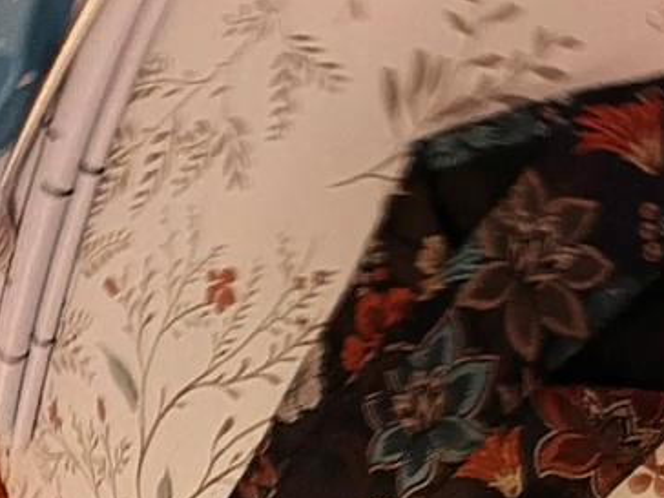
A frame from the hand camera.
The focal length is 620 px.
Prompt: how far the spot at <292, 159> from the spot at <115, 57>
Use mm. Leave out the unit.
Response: 88

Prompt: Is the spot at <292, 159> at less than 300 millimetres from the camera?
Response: Yes

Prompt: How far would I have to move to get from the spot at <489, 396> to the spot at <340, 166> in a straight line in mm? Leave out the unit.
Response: 70

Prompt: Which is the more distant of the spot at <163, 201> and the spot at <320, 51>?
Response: spot at <163, 201>

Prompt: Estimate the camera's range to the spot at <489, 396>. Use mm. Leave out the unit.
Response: 112

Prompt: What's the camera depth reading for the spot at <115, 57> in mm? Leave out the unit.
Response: 203

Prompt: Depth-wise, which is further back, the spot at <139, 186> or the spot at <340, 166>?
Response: spot at <139, 186>

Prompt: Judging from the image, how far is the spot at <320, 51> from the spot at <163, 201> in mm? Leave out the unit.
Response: 76

